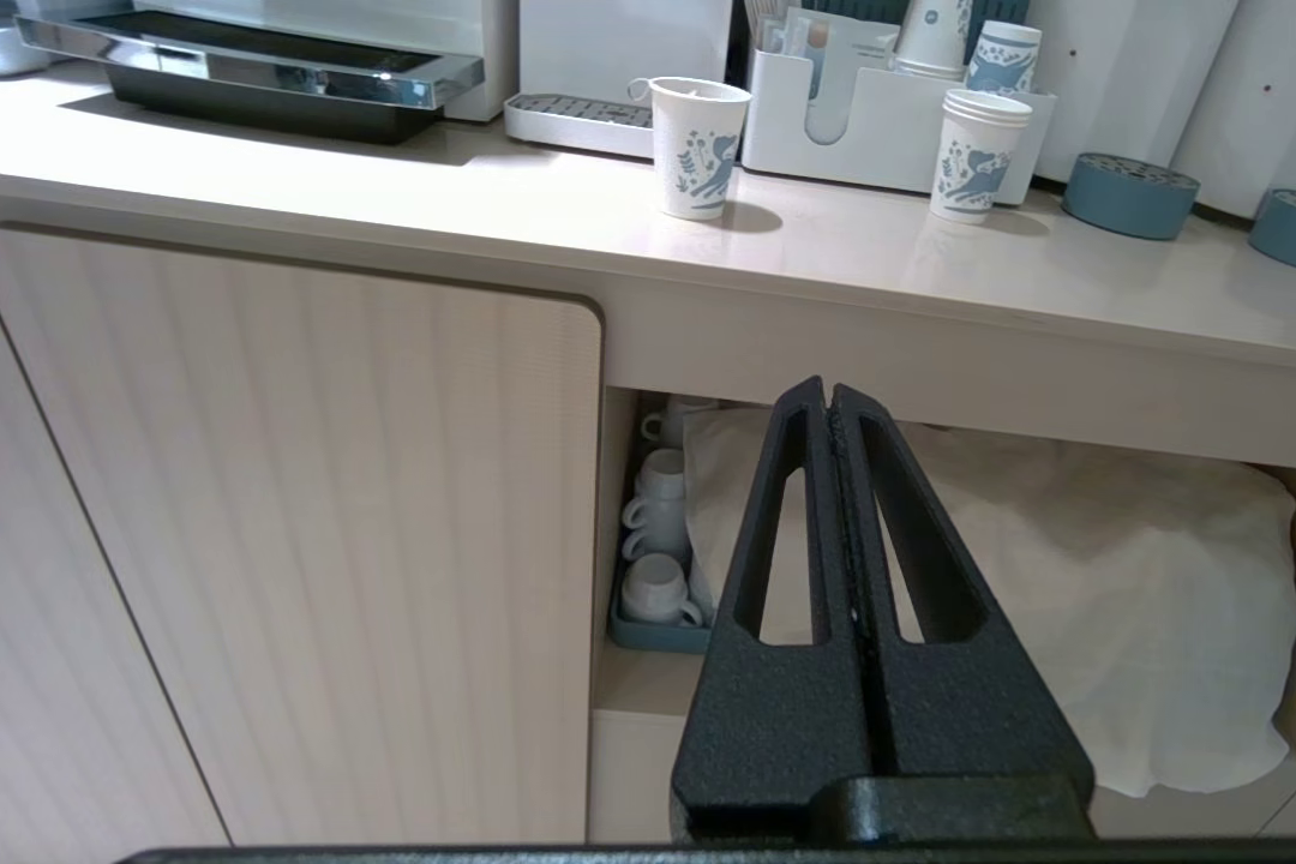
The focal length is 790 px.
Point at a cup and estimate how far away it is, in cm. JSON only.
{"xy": [697, 106], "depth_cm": 54.6}
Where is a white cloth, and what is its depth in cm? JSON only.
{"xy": [1125, 541], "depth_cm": 83.4}
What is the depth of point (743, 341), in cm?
56.5
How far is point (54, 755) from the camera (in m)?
0.804
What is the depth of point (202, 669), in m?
0.730
